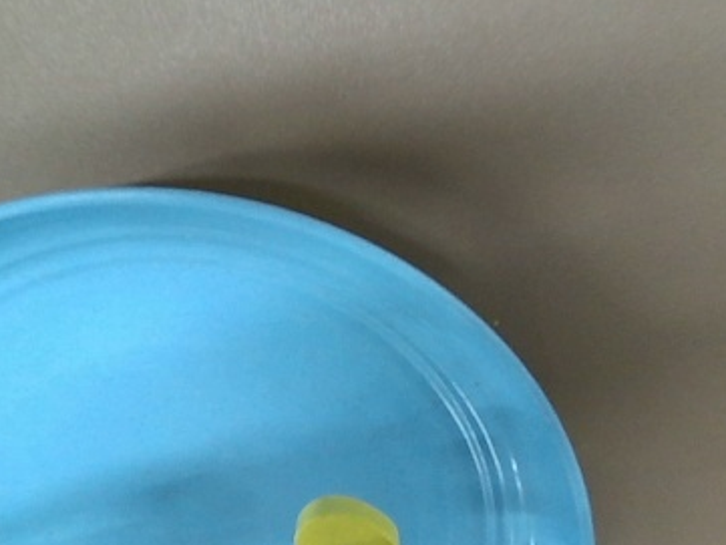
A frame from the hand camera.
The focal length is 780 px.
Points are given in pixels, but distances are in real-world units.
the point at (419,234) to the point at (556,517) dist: 7.3 cm
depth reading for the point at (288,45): 16.6 cm
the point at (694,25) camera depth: 17.0 cm
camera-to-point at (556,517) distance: 17.8 cm
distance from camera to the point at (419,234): 17.9 cm
